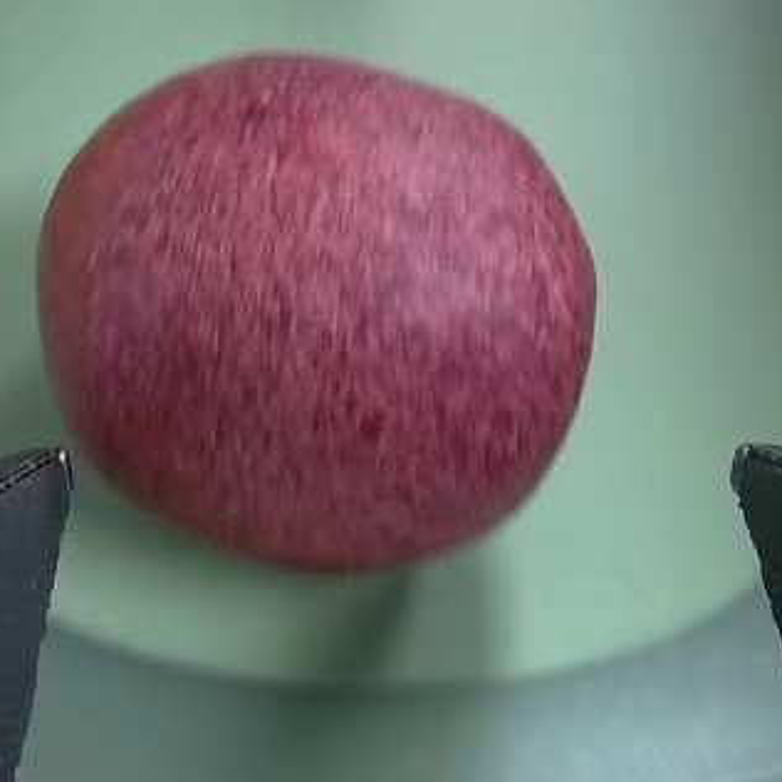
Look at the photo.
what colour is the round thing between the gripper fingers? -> dark pinkish red
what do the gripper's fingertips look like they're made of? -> black plastic or rubber
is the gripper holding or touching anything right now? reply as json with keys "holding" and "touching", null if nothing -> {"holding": null, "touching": null}
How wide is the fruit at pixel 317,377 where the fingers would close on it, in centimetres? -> 5.6 cm
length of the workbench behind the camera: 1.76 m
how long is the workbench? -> 1.76 m
